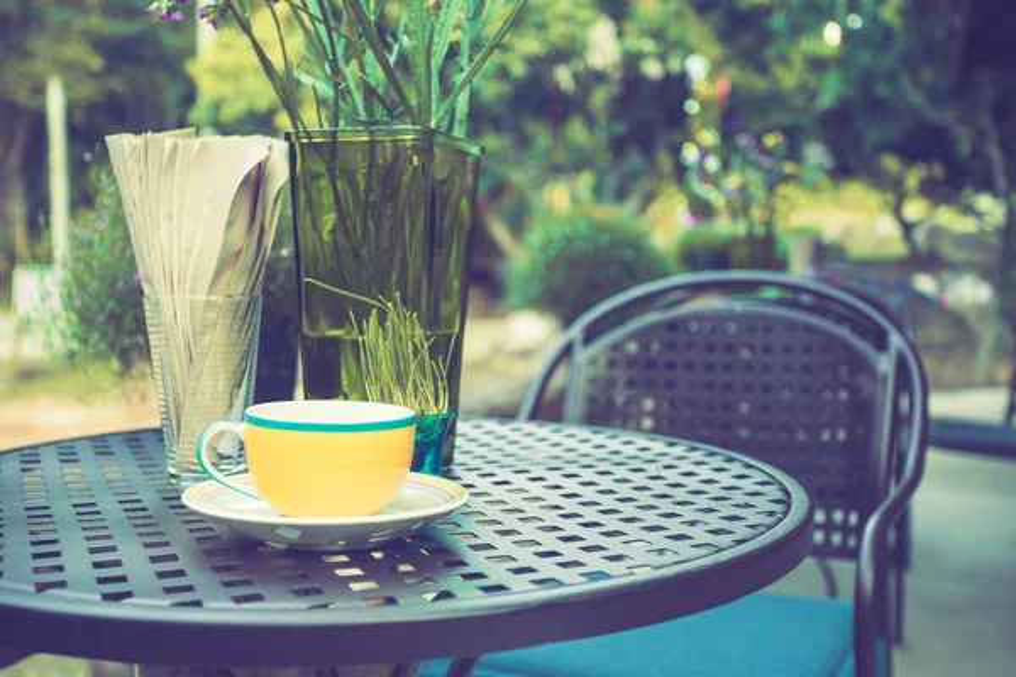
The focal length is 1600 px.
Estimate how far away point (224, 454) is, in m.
1.04
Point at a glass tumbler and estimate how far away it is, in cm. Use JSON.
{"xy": [202, 374], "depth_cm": 100.2}
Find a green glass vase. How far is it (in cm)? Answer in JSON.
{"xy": [378, 246], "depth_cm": 102.2}
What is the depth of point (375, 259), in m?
1.02
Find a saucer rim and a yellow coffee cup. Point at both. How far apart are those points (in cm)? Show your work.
Saucer rim: pixel (349, 520), depth ≈ 85.8 cm
Yellow coffee cup: pixel (320, 456), depth ≈ 86.2 cm
Offset across the image ≈ 3.8 cm
Depth offset = 86.2 − 85.8 = 0.4 cm
Distance = √(offset across the image² + depth offset²) = √(3.8² + 0.4²) = 3.8 cm
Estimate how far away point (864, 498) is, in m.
1.50
